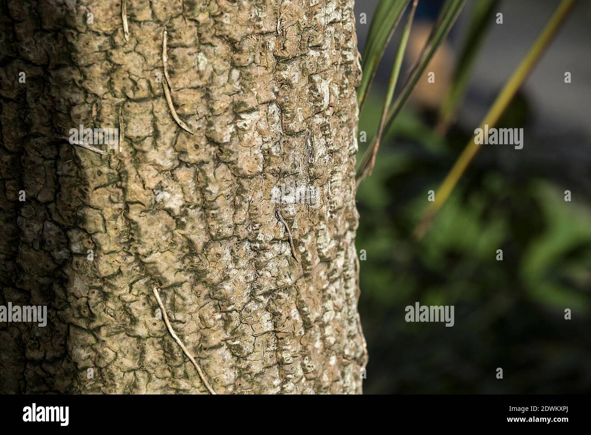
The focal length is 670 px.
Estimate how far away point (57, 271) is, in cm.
47.4
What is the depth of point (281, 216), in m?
0.491
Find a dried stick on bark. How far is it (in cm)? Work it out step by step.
Location: (180, 342)
Opposite edges: (152, 287), (212, 393)
Span in pixels = √((212 − 152)² + (393 − 287)²) = 122 px
Real span ≈ 9.0 cm
Distance from the camera = focal length × real span ÷ span in pixels = 670 × 9.0 ÷ 122 = 49.4 cm
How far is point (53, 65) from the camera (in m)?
0.447
